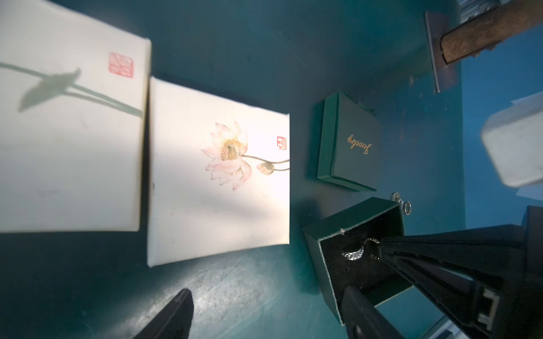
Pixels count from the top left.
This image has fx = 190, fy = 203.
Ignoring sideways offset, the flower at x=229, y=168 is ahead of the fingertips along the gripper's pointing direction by 4.1 centimetres.
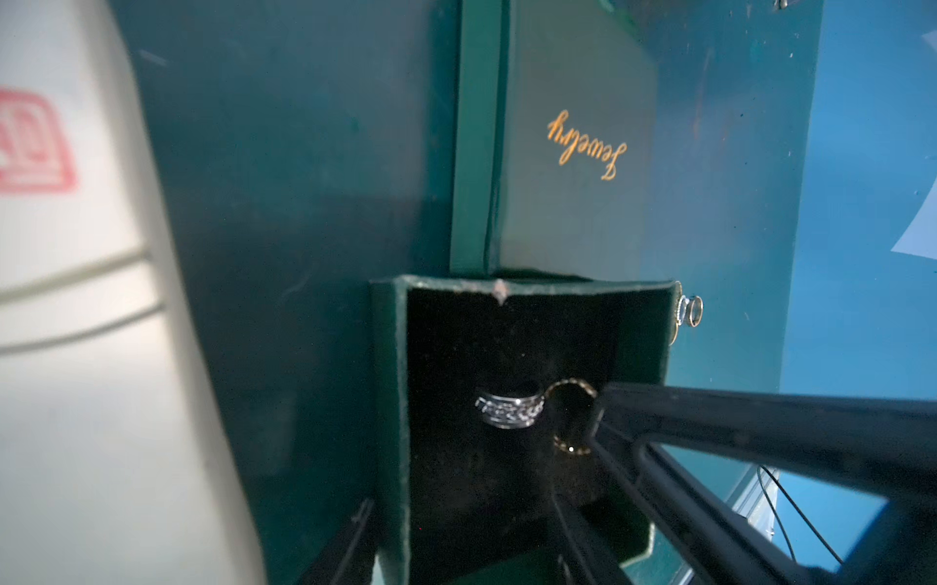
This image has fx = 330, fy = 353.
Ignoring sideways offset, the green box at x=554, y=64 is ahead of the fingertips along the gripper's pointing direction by 4.5 centimetres.
